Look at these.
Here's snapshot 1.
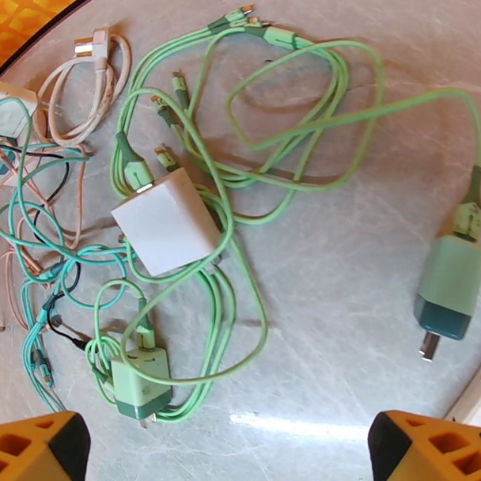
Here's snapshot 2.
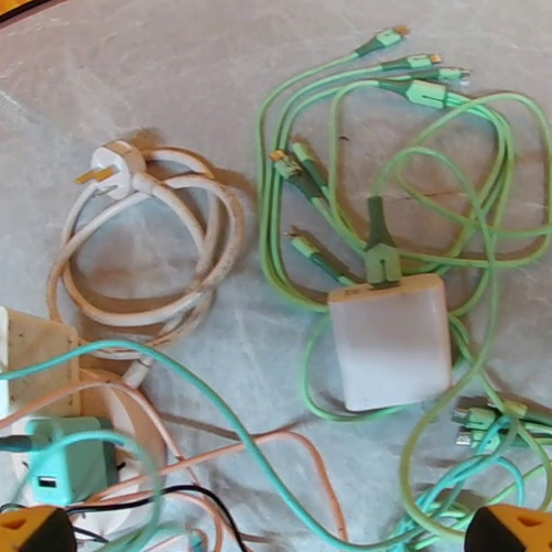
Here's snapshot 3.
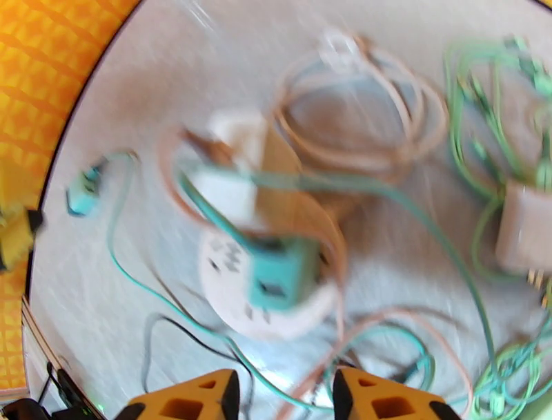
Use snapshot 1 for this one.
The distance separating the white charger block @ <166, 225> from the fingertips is 12.4cm.
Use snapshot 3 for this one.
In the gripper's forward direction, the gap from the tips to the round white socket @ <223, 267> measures 10.2cm.
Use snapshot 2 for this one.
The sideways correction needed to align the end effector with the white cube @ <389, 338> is 4.7cm to the right.
